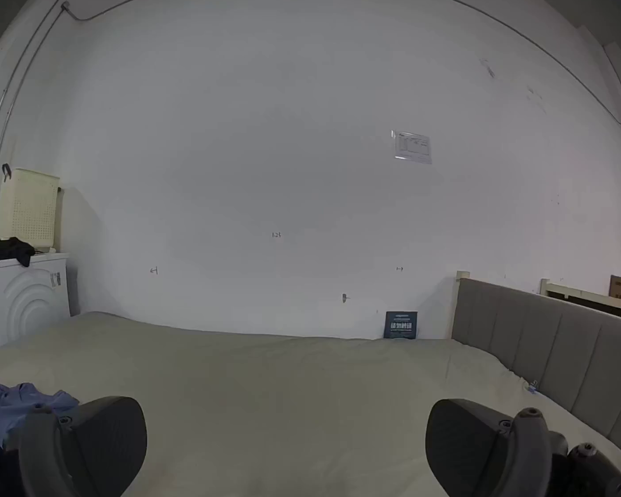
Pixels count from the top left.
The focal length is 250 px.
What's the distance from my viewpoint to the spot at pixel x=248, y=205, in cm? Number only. 115.8
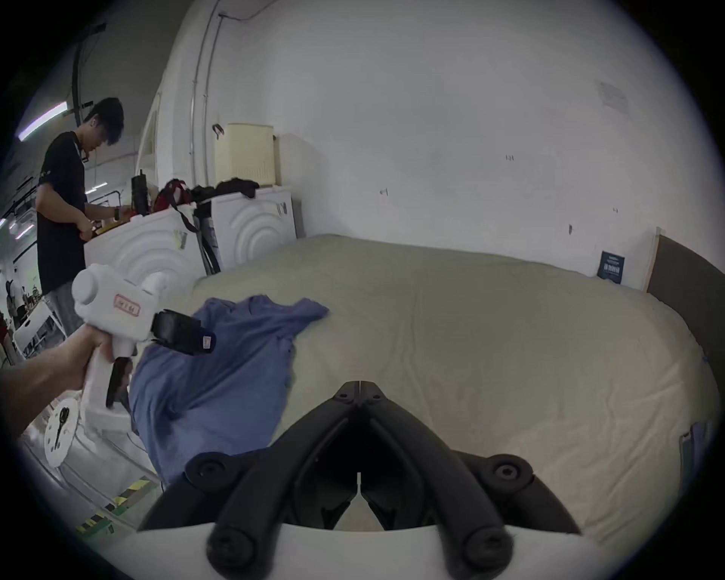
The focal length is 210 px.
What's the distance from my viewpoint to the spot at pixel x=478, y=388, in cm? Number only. 26.2
